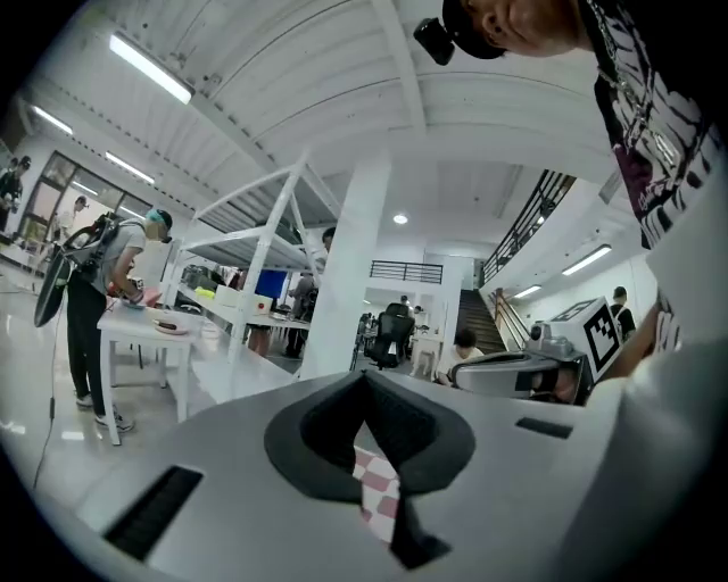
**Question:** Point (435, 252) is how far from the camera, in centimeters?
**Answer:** 647.1 cm

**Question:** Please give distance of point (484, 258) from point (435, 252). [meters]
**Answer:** 1.953 m

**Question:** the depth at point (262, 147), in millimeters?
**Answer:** 1620 mm

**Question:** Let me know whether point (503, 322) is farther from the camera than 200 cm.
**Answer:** Yes

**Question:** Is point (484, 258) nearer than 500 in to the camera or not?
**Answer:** Yes

